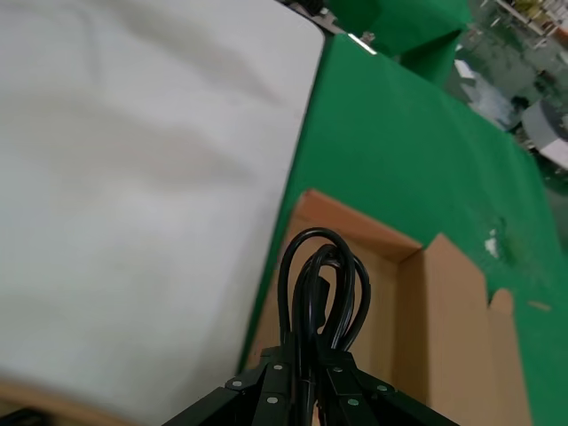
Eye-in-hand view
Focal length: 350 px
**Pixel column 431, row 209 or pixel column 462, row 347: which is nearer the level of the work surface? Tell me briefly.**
It's pixel column 431, row 209.

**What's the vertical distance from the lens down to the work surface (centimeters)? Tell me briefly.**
The camera is at 34.4 centimetres.

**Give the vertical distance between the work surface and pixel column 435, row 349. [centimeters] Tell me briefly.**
It's 4.4 centimetres up.

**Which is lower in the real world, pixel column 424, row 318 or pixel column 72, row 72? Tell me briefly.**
It's pixel column 72, row 72.

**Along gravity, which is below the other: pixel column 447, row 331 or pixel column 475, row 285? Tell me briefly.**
It's pixel column 475, row 285.

